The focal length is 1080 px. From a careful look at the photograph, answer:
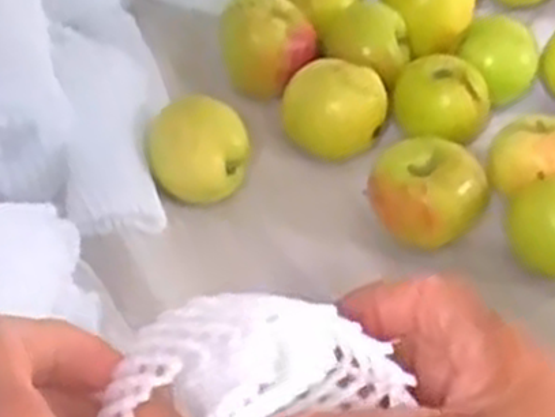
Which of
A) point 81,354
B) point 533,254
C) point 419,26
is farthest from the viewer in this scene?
point 419,26

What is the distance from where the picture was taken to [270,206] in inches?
26.24

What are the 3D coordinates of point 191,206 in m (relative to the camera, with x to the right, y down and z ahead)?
(-0.052, -0.001, 0.656)

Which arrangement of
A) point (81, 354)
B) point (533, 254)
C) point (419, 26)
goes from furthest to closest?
point (419, 26)
point (533, 254)
point (81, 354)

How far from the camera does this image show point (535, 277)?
616 millimetres

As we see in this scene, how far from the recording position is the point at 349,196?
666 mm

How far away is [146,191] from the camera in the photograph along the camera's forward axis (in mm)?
633

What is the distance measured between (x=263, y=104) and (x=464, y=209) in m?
0.177

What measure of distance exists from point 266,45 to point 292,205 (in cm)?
12.5

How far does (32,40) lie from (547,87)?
344mm

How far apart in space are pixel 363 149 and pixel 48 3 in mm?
234

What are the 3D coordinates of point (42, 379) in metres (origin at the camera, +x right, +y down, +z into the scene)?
(-0.070, 0.051, 0.316)

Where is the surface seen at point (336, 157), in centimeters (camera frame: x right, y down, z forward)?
(3.7, -3.2, 69.3)

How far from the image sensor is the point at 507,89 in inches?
29.19

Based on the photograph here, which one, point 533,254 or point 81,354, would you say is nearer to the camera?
point 81,354

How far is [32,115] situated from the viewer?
0.625 metres

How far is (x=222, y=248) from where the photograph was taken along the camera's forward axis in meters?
0.635

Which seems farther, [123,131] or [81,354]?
[123,131]

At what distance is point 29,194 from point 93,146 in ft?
0.152

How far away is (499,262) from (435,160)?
0.070 m

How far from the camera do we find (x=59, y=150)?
2.051 feet

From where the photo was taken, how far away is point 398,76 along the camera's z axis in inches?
27.99
